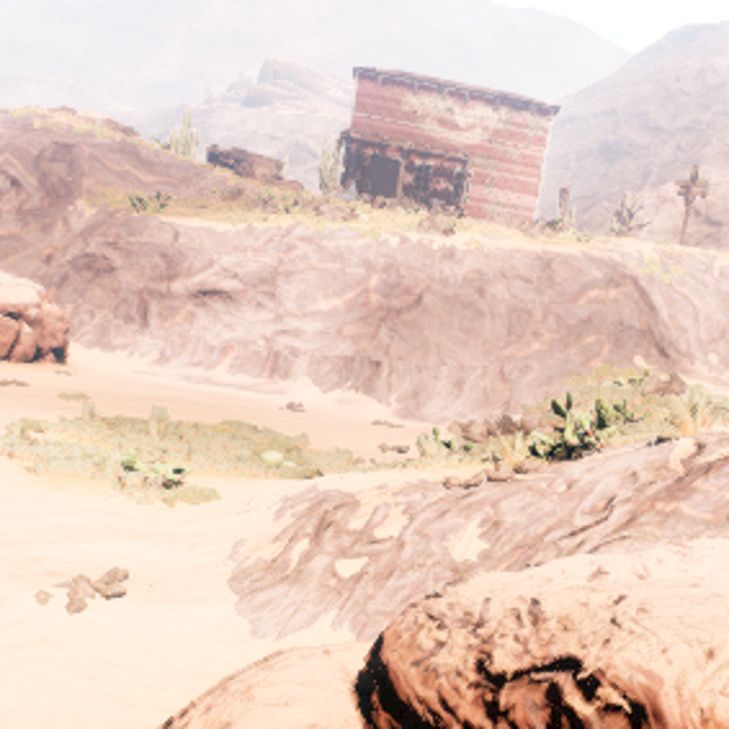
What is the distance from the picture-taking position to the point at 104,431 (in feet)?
42.8

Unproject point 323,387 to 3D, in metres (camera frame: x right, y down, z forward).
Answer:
(-1.03, 0.70, 23.34)

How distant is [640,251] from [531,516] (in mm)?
24959

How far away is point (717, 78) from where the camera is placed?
231ft

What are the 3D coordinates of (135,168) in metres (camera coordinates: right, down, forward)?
(-8.90, -7.70, 35.26)

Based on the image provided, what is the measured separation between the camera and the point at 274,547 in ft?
24.1

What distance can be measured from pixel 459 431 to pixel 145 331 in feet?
52.8

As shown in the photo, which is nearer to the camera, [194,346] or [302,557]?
[302,557]

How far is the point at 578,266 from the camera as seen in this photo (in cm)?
2665

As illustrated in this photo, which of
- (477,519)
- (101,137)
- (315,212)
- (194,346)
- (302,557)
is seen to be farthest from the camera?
(101,137)

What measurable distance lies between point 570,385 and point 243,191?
1758 cm

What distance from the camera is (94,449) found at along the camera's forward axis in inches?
434

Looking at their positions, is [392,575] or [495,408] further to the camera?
[495,408]

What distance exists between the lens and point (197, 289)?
26264mm

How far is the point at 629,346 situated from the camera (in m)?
24.1

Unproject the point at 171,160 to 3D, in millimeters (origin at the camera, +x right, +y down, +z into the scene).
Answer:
(-7781, -8351, 36557)

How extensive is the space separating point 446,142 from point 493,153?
7.85 feet

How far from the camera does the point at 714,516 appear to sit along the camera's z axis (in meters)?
4.42

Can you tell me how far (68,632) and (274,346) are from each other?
63.3 feet

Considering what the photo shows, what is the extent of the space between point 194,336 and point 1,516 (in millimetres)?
17420

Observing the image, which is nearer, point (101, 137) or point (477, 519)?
point (477, 519)

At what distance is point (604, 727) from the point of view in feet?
6.87

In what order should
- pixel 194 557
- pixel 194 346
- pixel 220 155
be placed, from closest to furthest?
pixel 194 557
pixel 194 346
pixel 220 155
